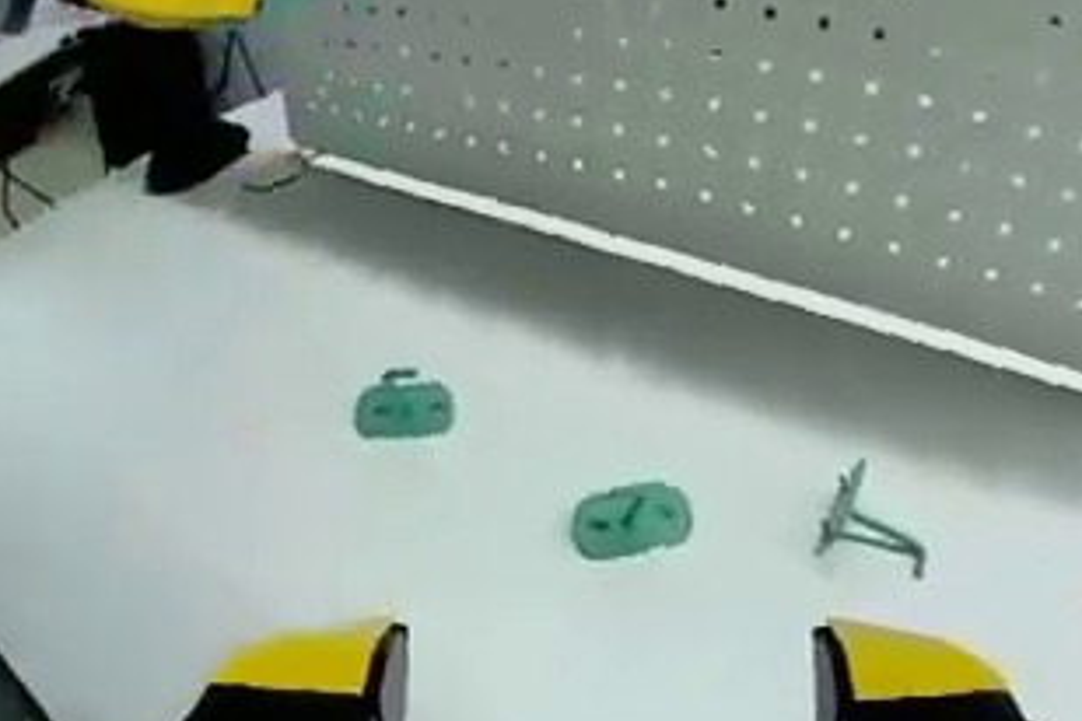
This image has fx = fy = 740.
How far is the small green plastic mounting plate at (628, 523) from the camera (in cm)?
27.4
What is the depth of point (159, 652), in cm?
21.2
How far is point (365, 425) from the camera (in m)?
0.310
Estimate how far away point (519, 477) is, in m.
0.293
